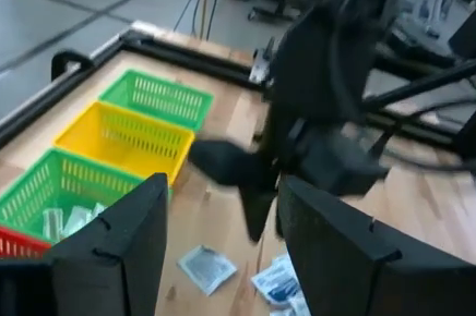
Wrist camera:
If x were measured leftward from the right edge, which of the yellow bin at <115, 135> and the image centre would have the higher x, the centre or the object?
the object
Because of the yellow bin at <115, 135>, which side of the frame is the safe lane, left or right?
right
